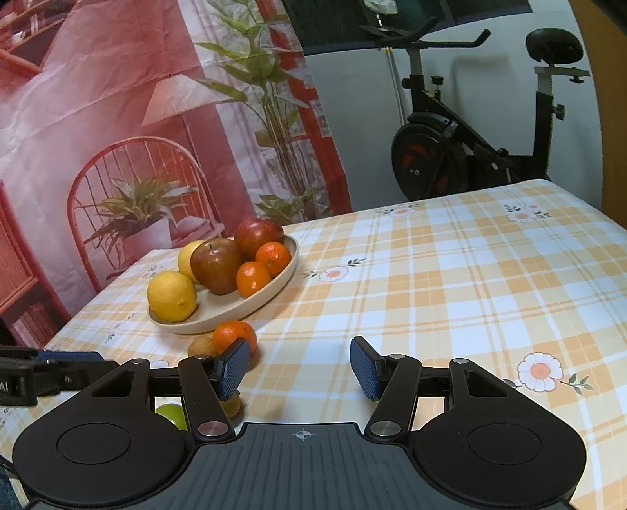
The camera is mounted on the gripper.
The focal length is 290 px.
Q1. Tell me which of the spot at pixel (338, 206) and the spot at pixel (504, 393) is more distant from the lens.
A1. The spot at pixel (338, 206)

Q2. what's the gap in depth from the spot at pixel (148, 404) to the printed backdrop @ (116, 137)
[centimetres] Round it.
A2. 54 cm

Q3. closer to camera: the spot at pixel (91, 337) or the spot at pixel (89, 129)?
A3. The spot at pixel (91, 337)

